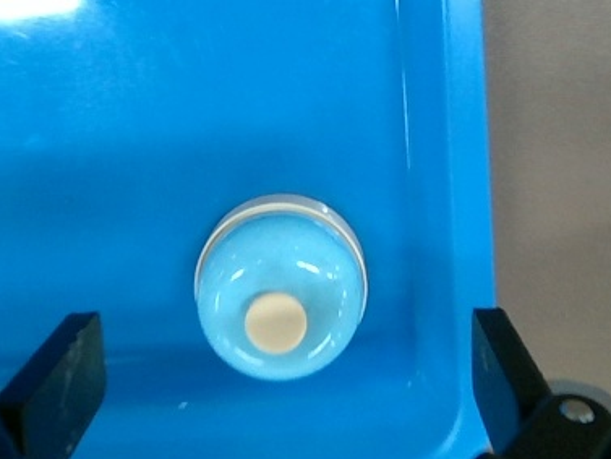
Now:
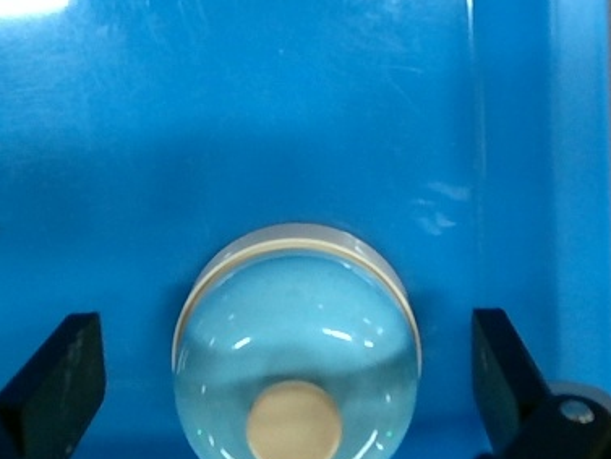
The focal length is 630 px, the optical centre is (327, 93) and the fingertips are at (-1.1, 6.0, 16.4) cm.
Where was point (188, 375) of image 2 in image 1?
[206, 295]
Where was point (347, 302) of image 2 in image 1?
[315, 246]
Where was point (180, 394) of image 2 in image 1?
[201, 307]
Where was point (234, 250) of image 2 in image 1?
[237, 211]
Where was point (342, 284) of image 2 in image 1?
[311, 234]
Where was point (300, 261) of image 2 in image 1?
[283, 219]
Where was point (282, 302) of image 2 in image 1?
[270, 245]
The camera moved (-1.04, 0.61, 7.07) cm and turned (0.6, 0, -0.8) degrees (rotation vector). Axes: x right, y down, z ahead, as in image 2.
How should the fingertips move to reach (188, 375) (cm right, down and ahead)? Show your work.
In image 1: (206, 295)
Lens distortion: small
Without the rotation = (206, 295) rotated by (-0.6, 0, 0.8) degrees = (203, 301)
Parallax in y = 301 - 375 = -74 px
Pixels from centre = 301 - 93 = 208 px
Depth = (focal length · move down - pixels from centre · move ahead) / parallax = (630 · 0.61 - 208 · 7.07) / (-74) = (384.3 - 1470.56) / (-74) = -1086.26 / (-74) = 14.7 cm
Right of the camera = (x - centre x) · depth / focal length = (188 - 327) · 14.7 / 630 = -3.2 cm
Down from the camera = (y - centre y) · depth / focal length = (375 - 93) · 14.7 / 630 = 6.6 cm
Offset = (right, down, depth) - fingertips = (-3.2, 6.6, 14.7) - (-1.1, 6.0, 16.4) = (-2.1, 0.6, -1.7) cm
Would closing now pinch that exact spot? maybe
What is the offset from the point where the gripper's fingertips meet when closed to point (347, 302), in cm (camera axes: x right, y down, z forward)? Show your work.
In image 1: (315, 246)
Lens distortion: small
Without the rotation = (315, 246) rotated by (-0.6, 0, 0.8) degrees = (313, 253)
Parallax in y = 253 - 302 = -49 px
Pixels from centre = 253 - 93 = 160 px
Depth = (focal length · move down - pixels from centre · move ahead) / parallax = (630 · 0.61 - 160 · 7.07) / (-49) = (384.3 - 1131.2) / (-49) = -746.9 / (-49) = 15.2 cm
Right of the camera = (x - centre x) · depth / focal length = (347 - 327) · 15.2 / 630 = 0.5 cm
Down from the camera = (y - centre y) · depth / focal length = (302 - 93) · 15.2 / 630 = 5.0 cm
Offset = (right, down, depth) - fingertips = (0.5, 5.0, 15.2) - (-1.1, 6.0, 16.4) = (1.6, -1.0, -1.2) cm
Would closing now pinch that exact spot? maybe
